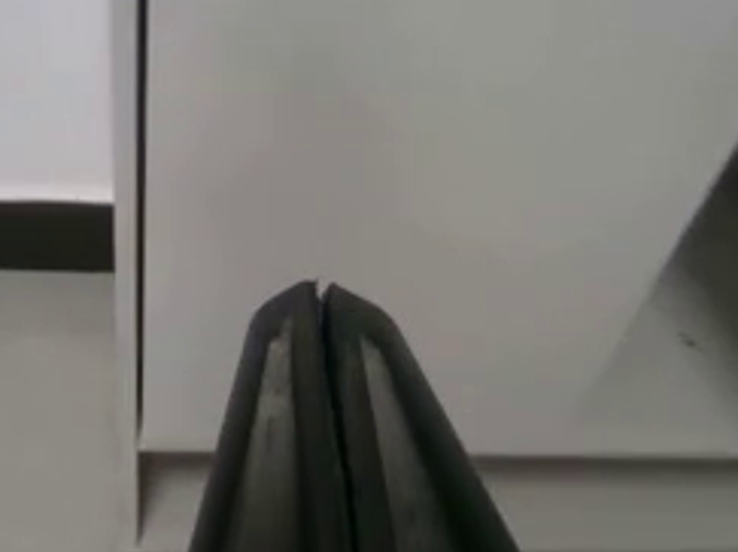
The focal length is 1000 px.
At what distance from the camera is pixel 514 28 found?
0.308 metres

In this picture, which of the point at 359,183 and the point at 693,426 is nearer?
the point at 359,183

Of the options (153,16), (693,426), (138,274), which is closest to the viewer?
(153,16)

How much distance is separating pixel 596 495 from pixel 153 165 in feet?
1.216

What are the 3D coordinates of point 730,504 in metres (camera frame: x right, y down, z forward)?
(0.210, 0.136, 0.606)

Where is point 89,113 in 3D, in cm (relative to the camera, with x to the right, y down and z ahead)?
(-15.9, -9.2, 55.7)

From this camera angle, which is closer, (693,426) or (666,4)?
(666,4)

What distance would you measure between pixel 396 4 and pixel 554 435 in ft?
0.794

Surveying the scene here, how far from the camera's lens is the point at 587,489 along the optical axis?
1.927ft

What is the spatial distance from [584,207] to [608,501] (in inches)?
10.99

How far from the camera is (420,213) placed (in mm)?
355

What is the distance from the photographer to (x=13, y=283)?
0.606 m

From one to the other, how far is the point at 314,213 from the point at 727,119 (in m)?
0.138

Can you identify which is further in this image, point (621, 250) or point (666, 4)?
point (621, 250)

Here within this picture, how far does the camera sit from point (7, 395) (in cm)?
55.8

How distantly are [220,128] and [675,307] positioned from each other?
1.053ft

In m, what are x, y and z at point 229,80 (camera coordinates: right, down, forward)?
(-0.043, -0.059, 0.304)

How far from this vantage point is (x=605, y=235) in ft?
1.233

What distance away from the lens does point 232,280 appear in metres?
0.364

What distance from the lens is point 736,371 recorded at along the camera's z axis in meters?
0.535

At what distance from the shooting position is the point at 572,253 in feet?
1.246

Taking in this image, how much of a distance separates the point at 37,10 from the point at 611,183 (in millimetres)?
314

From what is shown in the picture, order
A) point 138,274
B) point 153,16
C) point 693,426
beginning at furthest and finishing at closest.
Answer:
1. point 693,426
2. point 138,274
3. point 153,16
